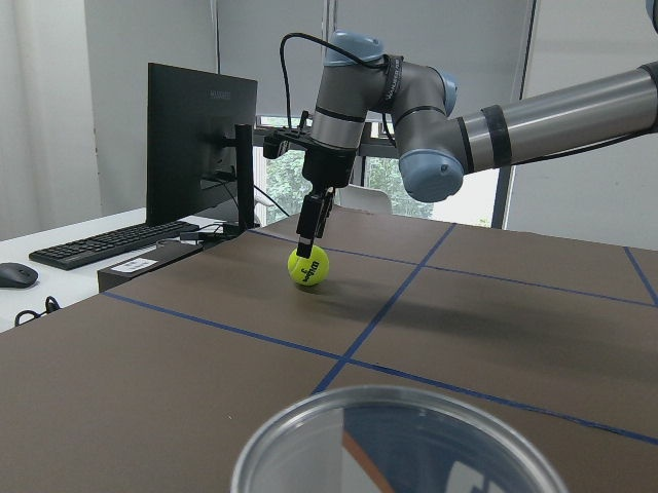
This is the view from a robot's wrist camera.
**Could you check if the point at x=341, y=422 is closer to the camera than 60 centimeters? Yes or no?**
Yes.

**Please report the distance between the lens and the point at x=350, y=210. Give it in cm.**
It's 133.9 centimeters away.

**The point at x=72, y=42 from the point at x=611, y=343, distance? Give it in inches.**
About 87.0 inches.

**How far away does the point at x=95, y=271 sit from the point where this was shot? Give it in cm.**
About 106.9 centimeters from the camera.

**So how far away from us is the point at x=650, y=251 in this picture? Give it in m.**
About 1.092 meters.

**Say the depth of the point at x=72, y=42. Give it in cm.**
Roughly 198.3 centimeters from the viewpoint.

